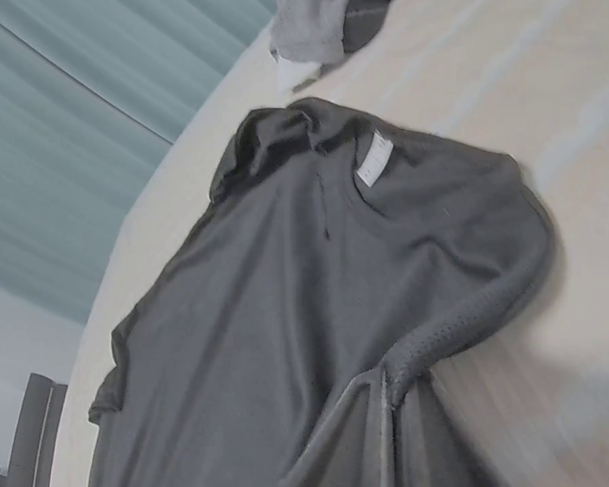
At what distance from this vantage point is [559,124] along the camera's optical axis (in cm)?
12.0

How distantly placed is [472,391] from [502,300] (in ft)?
0.12

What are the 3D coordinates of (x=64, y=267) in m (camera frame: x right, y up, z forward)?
(-1.537, -0.191, 2.100)

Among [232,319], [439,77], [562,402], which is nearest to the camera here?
[562,402]

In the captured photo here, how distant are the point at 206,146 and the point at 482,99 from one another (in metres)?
0.65

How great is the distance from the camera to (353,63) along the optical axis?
1.059 ft

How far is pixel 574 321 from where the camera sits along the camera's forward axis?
0.09m

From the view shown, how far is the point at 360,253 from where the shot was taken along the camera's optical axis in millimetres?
192

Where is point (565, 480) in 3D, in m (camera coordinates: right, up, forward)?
(0.071, -0.074, 0.076)

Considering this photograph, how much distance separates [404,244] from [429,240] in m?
0.02

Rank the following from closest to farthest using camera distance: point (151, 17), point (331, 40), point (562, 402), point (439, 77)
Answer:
point (562, 402) → point (439, 77) → point (331, 40) → point (151, 17)

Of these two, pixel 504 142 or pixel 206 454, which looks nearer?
pixel 504 142

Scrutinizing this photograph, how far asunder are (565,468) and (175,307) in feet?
1.27

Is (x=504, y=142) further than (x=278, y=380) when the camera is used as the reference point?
No

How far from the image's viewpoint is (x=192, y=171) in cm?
69.6

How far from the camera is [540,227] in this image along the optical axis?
0.11 m

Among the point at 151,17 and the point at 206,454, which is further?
the point at 151,17

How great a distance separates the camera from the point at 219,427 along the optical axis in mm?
218

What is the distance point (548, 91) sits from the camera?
5.11 inches

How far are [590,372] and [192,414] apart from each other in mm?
267

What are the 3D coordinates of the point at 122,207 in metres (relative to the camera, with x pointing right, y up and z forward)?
(-1.002, 0.170, 1.874)

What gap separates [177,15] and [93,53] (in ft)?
1.39

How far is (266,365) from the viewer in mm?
211
